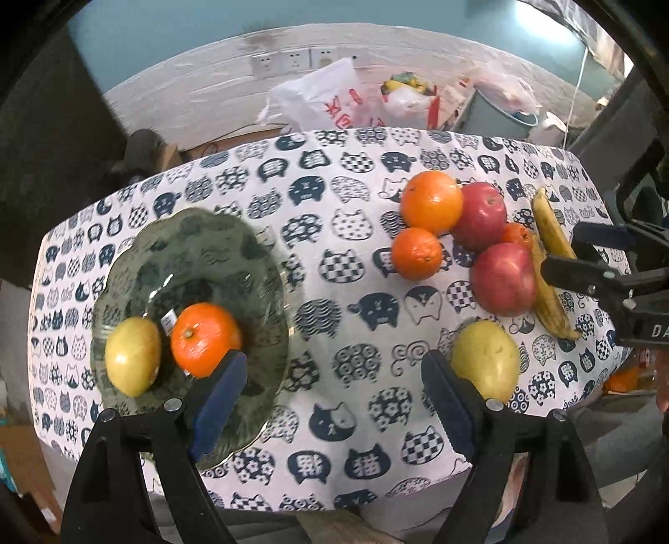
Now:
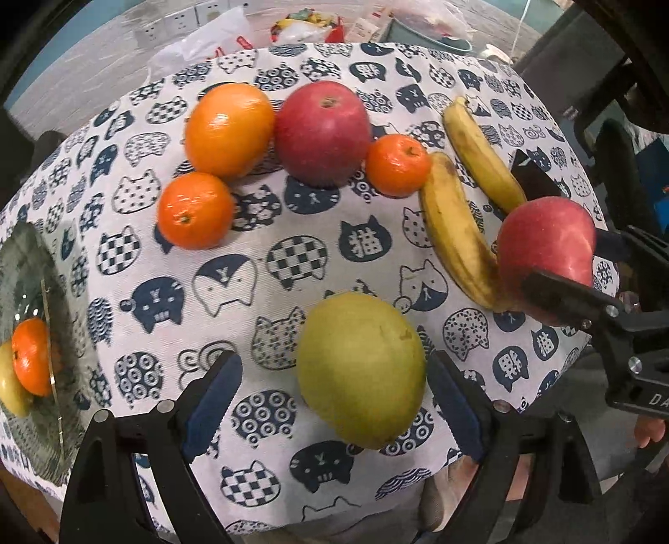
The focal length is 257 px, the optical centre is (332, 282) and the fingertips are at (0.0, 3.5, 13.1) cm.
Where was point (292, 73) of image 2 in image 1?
[445, 158]
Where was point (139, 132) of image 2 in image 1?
[340, 173]
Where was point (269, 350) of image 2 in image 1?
[447, 349]
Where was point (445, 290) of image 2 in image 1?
[533, 322]
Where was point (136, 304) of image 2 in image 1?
[362, 309]
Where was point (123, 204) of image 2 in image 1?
[342, 231]
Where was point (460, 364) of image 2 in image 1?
[541, 367]
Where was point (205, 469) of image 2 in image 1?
[395, 435]
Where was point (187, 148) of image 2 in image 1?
[407, 208]
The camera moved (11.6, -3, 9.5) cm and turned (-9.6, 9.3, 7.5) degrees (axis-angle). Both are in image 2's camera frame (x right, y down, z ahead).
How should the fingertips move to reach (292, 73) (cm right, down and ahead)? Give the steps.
In image 1: (445, 158)
Lens distortion: too large to triangulate
Depth ≈ 18.4 cm
Right of the camera ≈ -3.8 cm
Down from the camera ≈ -20.1 cm
From the fingertips = (right, down, depth) − fingertips = (-3.8, -20.1, 18.4) − (0.0, 3.5, 13.1) = (-3.8, -23.6, 5.3) cm
If I closed now, would that point be between the fingertips? no
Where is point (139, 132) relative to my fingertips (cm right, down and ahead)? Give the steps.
In image 1: (340, 173)
Lens distortion: too large to triangulate
Depth ≈ 14.7 cm
Right of the camera ≈ -17.0 cm
Down from the camera ≈ -13.1 cm
From the fingertips = (right, down, depth) − fingertips = (-17.0, -13.1, 14.7) − (0.0, 3.5, 13.1) = (-17.0, -16.6, 1.6) cm
If I closed now, would that point be between the fingertips? no
